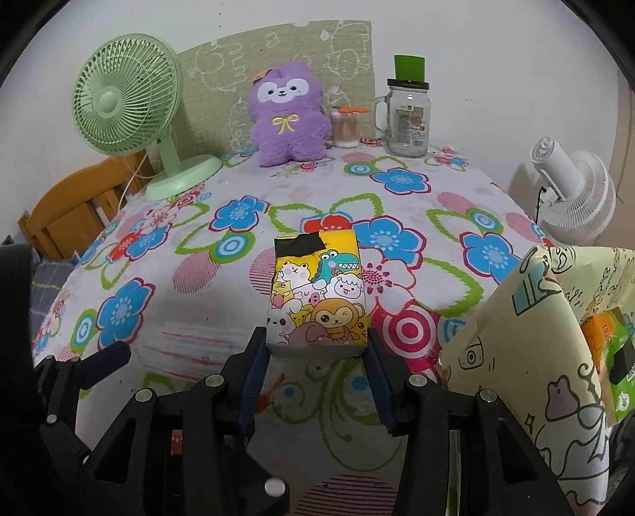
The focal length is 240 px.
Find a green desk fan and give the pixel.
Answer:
(131,111)

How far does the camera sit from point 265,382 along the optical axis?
0.448 feet

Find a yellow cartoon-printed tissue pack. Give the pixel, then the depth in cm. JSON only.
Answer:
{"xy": [316, 294], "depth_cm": 12.2}

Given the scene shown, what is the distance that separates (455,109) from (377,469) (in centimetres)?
63.9

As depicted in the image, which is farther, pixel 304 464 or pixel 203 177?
pixel 203 177

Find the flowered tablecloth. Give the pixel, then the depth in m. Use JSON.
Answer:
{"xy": [199, 278], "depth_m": 0.208}

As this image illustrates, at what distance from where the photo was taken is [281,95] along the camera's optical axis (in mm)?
330

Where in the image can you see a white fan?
(575,199)

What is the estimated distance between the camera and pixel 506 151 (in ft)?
1.481

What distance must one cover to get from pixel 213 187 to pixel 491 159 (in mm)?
668

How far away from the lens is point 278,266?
13.6cm

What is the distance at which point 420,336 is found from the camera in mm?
147

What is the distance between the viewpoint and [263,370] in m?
0.101

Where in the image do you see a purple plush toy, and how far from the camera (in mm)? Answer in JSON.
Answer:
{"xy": [288, 119], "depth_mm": 338}

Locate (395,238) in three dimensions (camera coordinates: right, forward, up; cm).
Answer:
(7.4, 21.8, 3.1)

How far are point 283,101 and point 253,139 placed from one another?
84 millimetres

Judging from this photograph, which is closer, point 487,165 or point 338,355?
point 338,355

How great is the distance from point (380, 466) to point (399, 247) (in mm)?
173

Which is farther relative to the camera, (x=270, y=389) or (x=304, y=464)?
(x=270, y=389)

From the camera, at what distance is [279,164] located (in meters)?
0.383

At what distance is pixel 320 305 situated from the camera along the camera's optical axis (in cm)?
11.8

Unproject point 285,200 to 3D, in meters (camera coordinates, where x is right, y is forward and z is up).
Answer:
(-0.037, 0.290, 0.088)

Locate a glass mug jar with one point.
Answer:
(409, 119)
